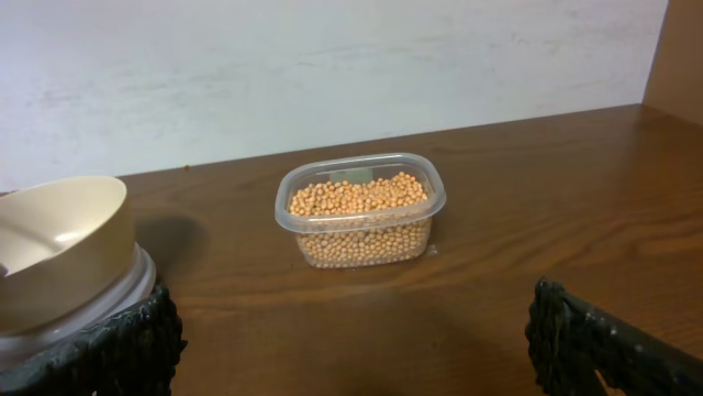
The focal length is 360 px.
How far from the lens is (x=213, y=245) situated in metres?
0.416

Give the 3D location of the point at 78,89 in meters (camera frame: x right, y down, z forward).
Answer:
(-0.403, -0.159, 0.527)

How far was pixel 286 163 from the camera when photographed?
0.585 m

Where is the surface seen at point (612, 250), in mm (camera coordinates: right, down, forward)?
(251, 51, 336)

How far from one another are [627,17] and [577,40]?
81 millimetres

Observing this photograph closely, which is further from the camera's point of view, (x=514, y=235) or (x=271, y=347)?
(x=514, y=235)

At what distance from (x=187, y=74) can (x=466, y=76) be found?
43.6cm

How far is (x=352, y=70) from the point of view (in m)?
0.555

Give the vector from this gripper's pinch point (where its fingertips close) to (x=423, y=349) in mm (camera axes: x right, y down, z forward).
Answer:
(57, 81, 175)

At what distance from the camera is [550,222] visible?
382 mm

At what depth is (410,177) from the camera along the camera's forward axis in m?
0.388

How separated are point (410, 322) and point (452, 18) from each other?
0.453 m

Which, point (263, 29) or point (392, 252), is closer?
point (392, 252)

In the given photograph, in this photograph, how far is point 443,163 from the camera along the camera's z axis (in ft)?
1.730

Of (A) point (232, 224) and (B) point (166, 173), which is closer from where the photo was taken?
(A) point (232, 224)

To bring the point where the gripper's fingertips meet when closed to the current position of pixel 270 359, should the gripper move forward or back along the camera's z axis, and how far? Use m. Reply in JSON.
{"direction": "forward", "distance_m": 0.182}

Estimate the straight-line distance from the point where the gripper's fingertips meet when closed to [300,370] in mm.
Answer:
200

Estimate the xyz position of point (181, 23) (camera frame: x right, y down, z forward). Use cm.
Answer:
(-23.4, -24.2, 49.6)

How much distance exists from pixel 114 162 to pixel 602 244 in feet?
2.269

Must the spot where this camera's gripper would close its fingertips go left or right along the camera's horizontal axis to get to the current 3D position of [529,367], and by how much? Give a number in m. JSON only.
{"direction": "right", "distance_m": 0.127}

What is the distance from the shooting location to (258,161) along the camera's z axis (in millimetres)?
609

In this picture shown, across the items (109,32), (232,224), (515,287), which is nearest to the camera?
(515,287)

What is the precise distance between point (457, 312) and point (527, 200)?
199 mm

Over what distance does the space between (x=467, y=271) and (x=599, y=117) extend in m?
0.471

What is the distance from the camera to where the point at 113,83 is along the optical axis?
52.7cm

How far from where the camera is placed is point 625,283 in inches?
11.83

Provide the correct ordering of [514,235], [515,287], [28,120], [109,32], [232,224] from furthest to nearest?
1. [28,120]
2. [109,32]
3. [232,224]
4. [514,235]
5. [515,287]
